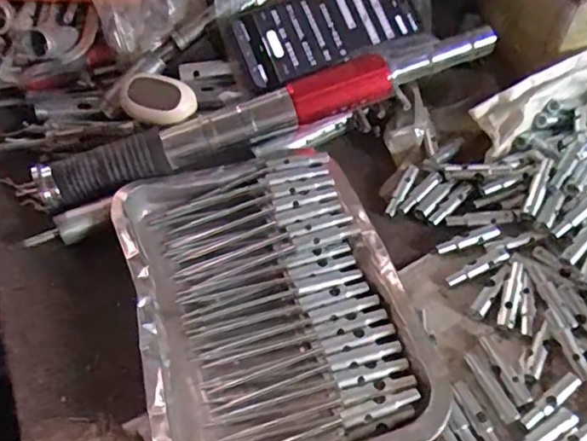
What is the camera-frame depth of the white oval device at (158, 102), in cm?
46.4
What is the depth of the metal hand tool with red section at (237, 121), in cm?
46.0
